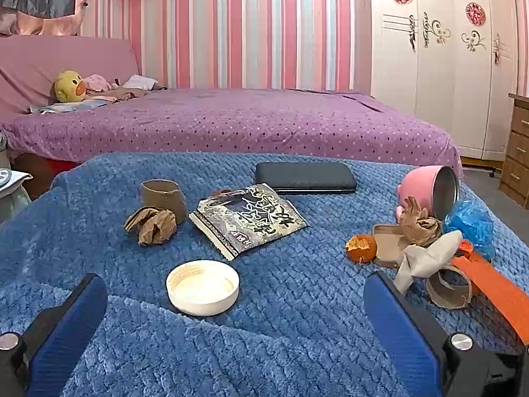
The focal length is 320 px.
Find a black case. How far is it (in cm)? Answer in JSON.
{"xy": [305, 177], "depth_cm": 47.1}
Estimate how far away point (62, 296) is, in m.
0.229
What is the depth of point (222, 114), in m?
1.246
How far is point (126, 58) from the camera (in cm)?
279.1
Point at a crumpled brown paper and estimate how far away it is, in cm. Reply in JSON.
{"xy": [152, 225], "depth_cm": 32.6}
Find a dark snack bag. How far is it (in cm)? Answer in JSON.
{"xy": [249, 219], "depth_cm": 36.1}
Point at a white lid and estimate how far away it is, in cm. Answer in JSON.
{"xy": [202, 287], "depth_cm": 26.1}
